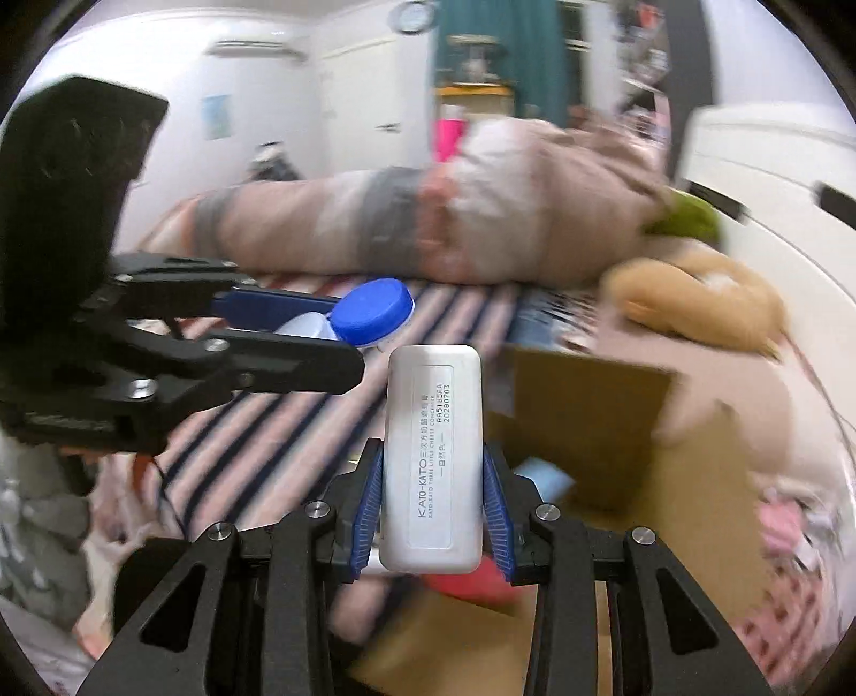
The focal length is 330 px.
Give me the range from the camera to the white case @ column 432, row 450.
10.1 centimeters.

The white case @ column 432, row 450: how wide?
3.1 centimeters.

